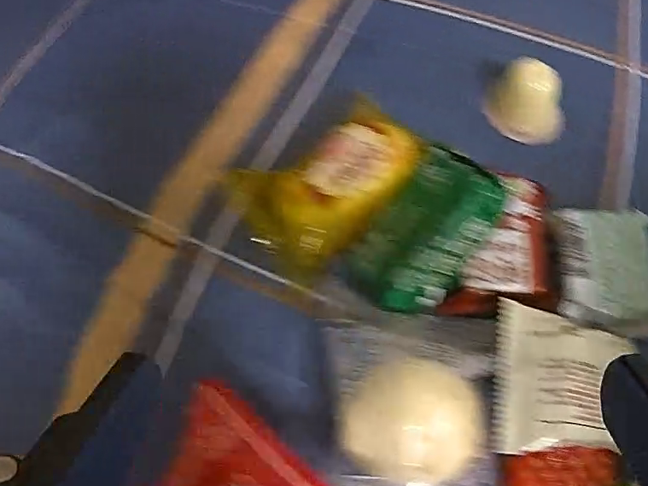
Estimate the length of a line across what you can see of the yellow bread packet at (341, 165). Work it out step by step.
Real span: about 8.6 cm
Endpoints: (257, 237), (394, 121)
Span in the image = sqrt((394 - 257)^2 + (237 - 121)^2) = 180 px
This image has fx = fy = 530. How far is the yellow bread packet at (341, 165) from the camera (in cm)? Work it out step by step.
Depth = focal length * real span / span in the image = 530 * 8.6 / 180 = 25.3 cm
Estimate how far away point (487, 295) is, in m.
0.23
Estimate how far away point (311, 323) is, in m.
0.25
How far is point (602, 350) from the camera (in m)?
0.21
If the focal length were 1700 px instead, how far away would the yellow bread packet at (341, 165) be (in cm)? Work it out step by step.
Depth = focal length * real span / span in the image = 1700 * 8.6 / 180 = 81.2 cm
